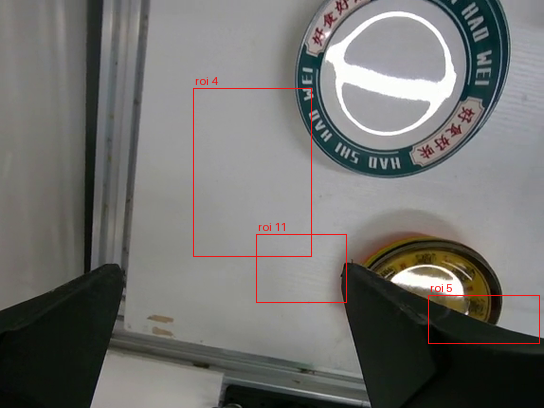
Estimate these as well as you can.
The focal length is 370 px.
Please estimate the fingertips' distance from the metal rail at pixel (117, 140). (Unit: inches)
approx 11.7 inches
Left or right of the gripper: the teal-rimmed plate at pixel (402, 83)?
Should be right.
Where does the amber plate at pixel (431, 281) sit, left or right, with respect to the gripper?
The answer is right.
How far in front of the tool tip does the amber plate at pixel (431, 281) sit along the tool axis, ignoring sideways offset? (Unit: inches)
That'd be 4.8 inches.
